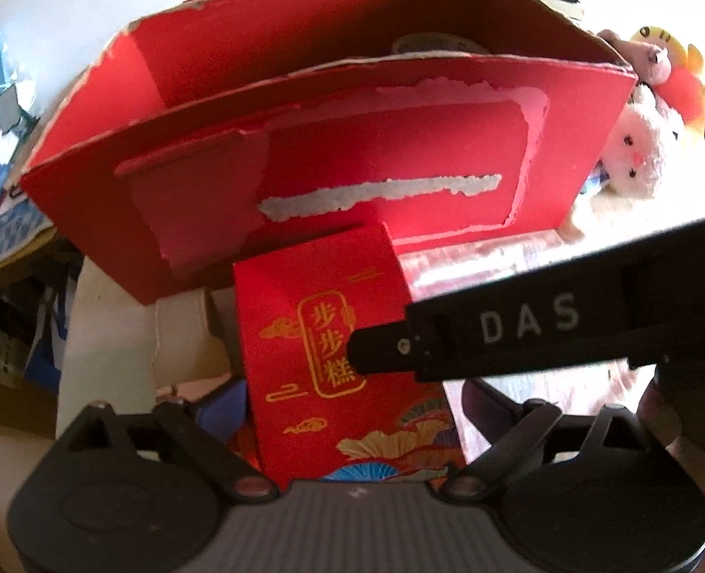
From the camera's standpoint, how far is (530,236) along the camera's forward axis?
0.706 ft

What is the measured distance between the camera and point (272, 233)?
6.93 inches

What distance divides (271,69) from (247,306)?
0.754ft

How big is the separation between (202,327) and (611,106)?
0.23m

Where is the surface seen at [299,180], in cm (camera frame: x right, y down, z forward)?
(-2.3, -4.5, 14.8)

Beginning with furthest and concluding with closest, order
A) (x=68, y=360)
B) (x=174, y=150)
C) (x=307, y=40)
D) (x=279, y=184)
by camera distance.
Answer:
(x=307, y=40)
(x=68, y=360)
(x=279, y=184)
(x=174, y=150)

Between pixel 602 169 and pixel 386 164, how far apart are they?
0.20 m

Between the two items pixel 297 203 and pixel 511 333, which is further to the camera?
pixel 297 203

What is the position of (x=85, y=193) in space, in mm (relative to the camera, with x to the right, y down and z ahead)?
(-120, -42, 125)

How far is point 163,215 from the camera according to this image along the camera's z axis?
149mm

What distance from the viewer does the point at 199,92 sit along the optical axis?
0.888 feet

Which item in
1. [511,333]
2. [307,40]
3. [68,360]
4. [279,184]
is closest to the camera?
[511,333]

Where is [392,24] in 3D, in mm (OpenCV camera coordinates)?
(32, -222, 243)

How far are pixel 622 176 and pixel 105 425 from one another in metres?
0.32

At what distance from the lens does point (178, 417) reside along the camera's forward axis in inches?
3.29

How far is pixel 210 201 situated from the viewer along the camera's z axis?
0.484 feet

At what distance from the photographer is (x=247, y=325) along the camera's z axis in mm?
149

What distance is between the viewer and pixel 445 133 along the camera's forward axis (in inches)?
5.37

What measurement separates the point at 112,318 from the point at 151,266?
7.6cm

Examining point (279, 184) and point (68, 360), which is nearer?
point (279, 184)

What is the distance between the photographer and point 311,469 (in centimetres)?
12.2

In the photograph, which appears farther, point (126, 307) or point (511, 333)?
point (126, 307)

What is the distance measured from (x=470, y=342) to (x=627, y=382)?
173mm
